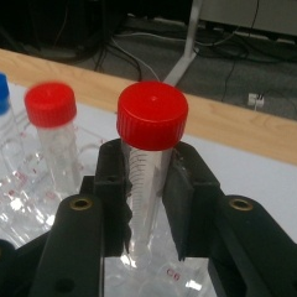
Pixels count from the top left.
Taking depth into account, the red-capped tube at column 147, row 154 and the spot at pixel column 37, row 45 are 1.561 m apart.
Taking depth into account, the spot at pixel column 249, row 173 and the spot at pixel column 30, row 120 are 0.206 m apart.
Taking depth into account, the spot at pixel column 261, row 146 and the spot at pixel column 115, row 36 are 1.752 m apart.
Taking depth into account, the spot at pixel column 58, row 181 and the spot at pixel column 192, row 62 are 1.612 m apart.
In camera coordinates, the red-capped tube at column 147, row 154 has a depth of 0.071 m.
